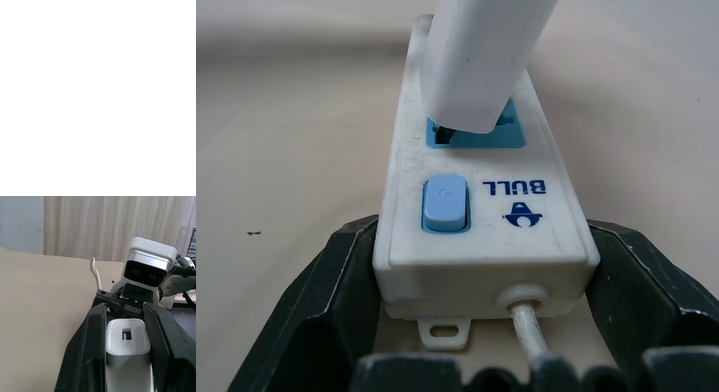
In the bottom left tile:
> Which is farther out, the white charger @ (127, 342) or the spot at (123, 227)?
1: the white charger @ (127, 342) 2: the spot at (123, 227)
2
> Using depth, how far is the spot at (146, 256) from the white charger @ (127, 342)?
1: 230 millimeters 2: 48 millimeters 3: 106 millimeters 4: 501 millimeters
3
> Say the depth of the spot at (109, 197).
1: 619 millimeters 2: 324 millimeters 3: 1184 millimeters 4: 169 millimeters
3
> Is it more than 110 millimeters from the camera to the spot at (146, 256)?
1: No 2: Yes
2
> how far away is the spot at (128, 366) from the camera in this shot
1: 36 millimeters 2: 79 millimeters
2
